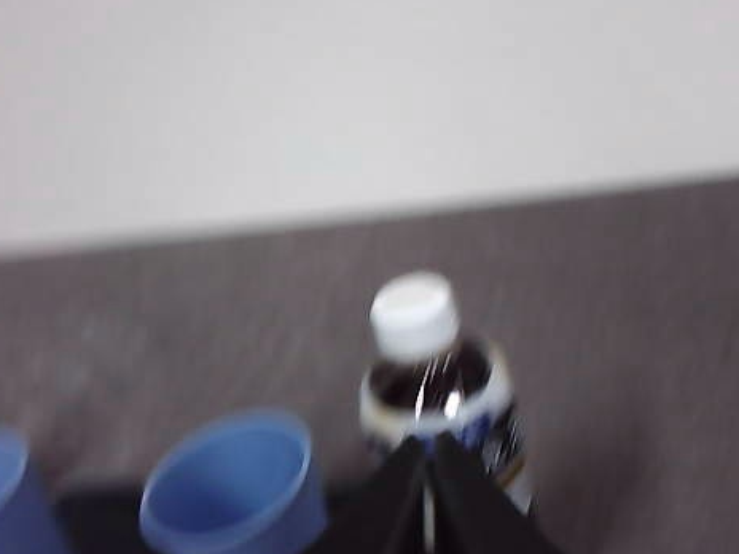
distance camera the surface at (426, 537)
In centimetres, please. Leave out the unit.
12.2
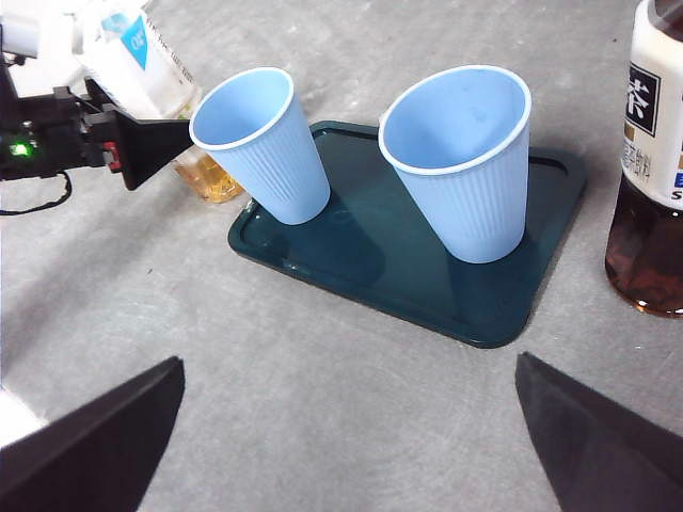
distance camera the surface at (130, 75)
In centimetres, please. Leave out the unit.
37.3
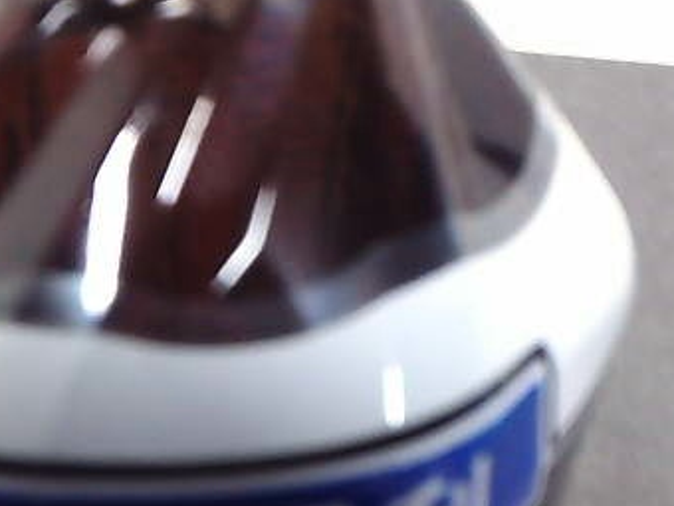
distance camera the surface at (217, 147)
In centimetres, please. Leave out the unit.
4.7
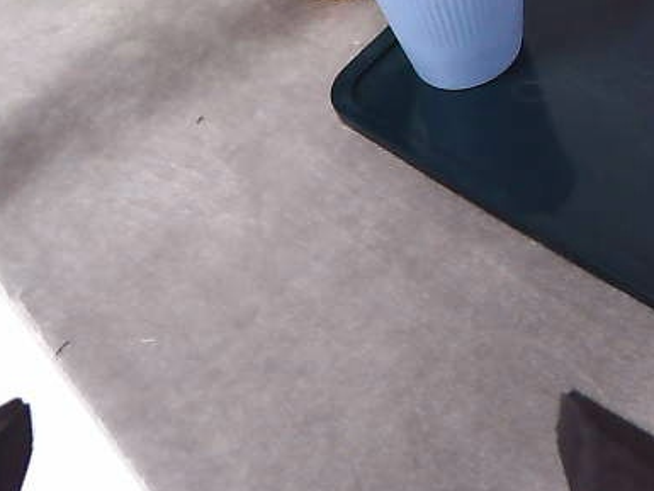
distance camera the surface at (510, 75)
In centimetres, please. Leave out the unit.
38.4
